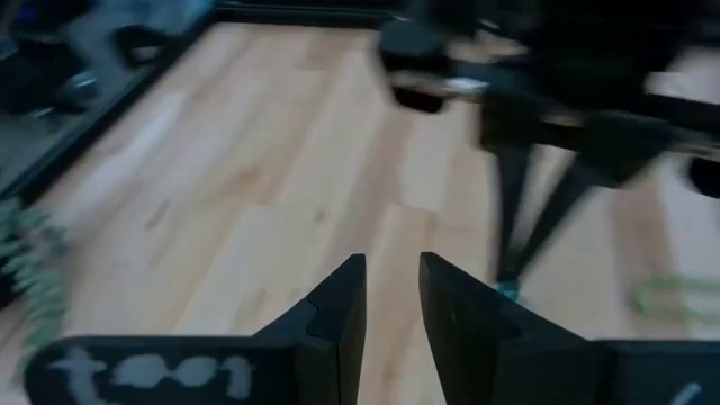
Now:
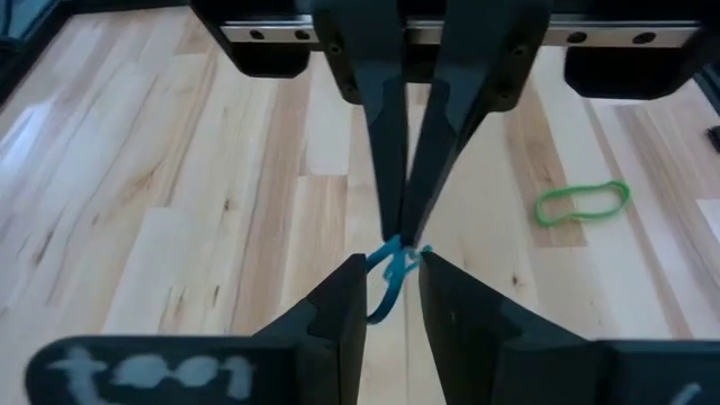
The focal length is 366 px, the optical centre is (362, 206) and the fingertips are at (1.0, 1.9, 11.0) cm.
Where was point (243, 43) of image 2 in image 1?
[403, 87]
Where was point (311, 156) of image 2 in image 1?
[406, 187]
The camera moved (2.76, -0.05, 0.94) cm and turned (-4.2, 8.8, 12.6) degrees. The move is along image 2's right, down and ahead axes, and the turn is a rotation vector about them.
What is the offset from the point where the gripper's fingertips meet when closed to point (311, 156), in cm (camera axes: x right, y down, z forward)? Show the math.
Match in image 1: (406, 187)
Lens distortion: small
With the camera's turn undone = (406, 187) rotated by (4.2, -8.8, -12.6) degrees = (342, 157)
Disparity in x = 342 - 311 = 31 px
Pixels from centre = 342 - 362 = -20 px
Depth = (focal length * move right - pixels from centre * move ahead) / disparity = (366 * 2.76 - (-20) * 0.94) / 31 = (1010.16 - (-18.8)) / 31 = 1028.96 / 31 = 33.2 cm
Right of the camera = (x - centre x) * depth / focal length = (311 - 362) * 33.2 / 366 = -4.6 cm
Down from the camera = (y - centre y) * depth / focal length = (156 - 206) * 33.2 / 366 = -4.5 cm
Offset = (right, down, depth) - fingertips = (-4.6, -4.5, 33.2) - (1.0, 1.9, 11.0) = (-5.6, -6.4, 22.2) cm
Would closing now pinch that exact spot? no
